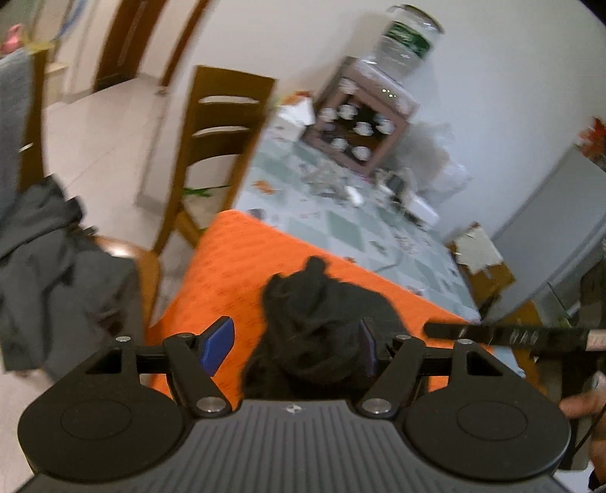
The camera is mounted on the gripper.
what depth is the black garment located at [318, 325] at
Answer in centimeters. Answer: 24 cm
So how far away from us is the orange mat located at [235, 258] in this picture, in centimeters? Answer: 39 cm
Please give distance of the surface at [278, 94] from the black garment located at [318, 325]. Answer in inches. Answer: 41 in
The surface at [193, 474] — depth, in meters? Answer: 0.04 m
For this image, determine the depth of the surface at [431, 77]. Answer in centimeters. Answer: 92 cm
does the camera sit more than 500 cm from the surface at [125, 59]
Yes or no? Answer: No
